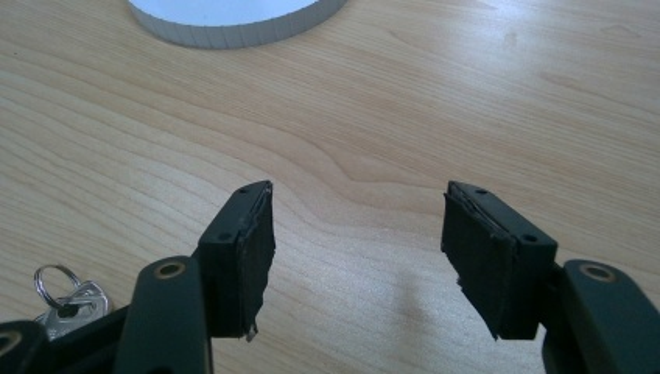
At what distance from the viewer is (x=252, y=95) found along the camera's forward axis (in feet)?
0.621

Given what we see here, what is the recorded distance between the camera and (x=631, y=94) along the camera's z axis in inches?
7.16

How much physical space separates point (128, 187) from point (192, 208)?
0.116 ft

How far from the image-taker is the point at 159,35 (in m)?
0.217

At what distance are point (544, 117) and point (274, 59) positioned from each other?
0.503ft

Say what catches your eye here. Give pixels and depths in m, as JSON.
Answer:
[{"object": "keys", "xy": [66, 299], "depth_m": 0.125}]

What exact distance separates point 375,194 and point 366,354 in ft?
0.220

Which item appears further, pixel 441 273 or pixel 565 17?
pixel 565 17

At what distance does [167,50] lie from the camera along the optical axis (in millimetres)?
211

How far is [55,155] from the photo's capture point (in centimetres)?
17.3

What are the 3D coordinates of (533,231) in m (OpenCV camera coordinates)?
(0.043, 0.009, 0.071)

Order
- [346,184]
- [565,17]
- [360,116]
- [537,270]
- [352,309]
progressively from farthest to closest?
[565,17] → [360,116] → [346,184] → [352,309] → [537,270]

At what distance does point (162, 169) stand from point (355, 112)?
10.2 cm

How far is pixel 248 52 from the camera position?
208mm

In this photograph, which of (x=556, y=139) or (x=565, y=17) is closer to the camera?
(x=556, y=139)

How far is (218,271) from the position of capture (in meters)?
0.069

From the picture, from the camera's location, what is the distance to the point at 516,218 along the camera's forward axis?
0.076 meters

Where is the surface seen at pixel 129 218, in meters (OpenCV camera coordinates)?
(-0.091, 0.015, 0.154)
